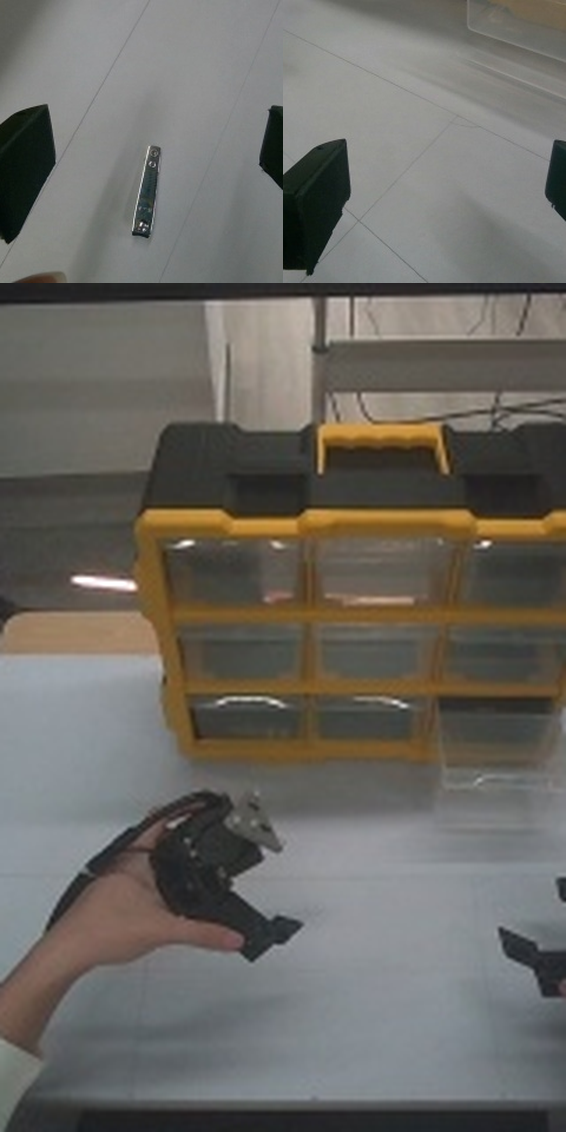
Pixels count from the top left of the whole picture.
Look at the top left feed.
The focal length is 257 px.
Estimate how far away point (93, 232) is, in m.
0.162
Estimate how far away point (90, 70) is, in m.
0.186
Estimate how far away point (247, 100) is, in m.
0.185
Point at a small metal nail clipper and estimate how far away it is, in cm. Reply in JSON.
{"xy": [146, 192], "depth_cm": 16.1}
